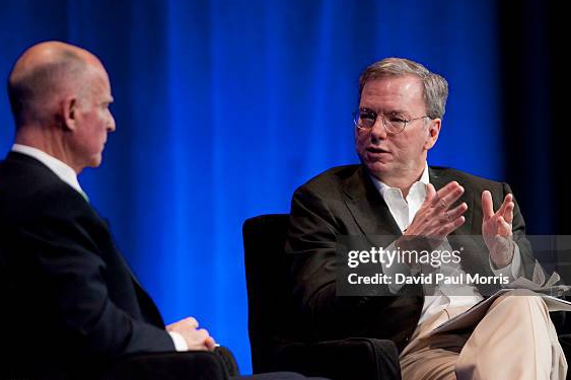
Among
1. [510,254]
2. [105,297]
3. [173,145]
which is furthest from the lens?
[173,145]

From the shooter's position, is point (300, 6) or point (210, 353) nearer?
point (210, 353)

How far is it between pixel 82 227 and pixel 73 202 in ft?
0.17

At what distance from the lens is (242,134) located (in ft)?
27.3

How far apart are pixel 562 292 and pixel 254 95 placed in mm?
2869

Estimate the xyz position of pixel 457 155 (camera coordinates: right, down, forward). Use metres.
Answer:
(0.80, -0.16, 9.03)

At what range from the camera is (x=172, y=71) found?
8.09 meters

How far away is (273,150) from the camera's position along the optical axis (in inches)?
332

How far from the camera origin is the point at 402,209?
6040mm

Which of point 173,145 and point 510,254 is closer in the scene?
point 510,254

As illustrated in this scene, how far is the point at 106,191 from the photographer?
7978 millimetres

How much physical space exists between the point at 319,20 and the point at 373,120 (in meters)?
2.52

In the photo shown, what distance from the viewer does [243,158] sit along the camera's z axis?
8.35m

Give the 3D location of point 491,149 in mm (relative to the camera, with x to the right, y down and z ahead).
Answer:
(960, -189, 9074)

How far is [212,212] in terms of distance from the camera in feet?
27.1

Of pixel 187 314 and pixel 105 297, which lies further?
pixel 187 314

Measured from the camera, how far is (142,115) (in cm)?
802

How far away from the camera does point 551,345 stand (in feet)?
16.2

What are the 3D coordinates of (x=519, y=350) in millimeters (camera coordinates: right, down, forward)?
(577, 395, 4797)

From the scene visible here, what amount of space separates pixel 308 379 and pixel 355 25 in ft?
15.1

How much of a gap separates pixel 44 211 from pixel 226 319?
15.2 ft

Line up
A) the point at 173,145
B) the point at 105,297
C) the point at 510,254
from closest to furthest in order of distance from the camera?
the point at 105,297
the point at 510,254
the point at 173,145

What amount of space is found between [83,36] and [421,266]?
285cm
